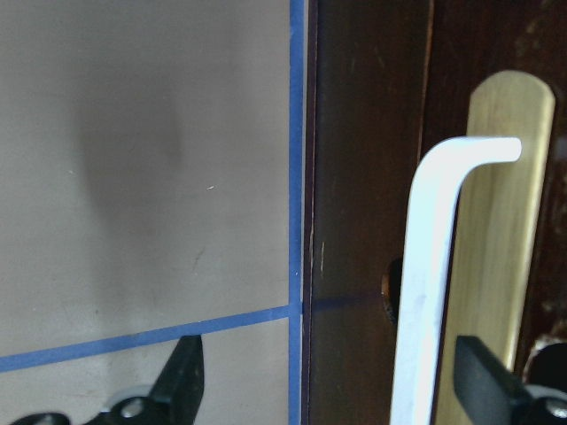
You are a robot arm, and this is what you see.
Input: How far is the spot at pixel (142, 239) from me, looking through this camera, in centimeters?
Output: Approx. 26.1 centimeters.
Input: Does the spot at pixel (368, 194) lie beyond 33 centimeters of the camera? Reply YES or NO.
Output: NO.
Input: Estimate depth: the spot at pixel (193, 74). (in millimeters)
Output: Approx. 251 millimeters.
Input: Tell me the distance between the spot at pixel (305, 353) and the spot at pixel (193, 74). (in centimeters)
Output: Approx. 21.1 centimeters.
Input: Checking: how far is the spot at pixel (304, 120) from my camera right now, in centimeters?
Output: Approx. 27.3 centimeters.
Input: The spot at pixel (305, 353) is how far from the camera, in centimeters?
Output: Approx. 31.0 centimeters.
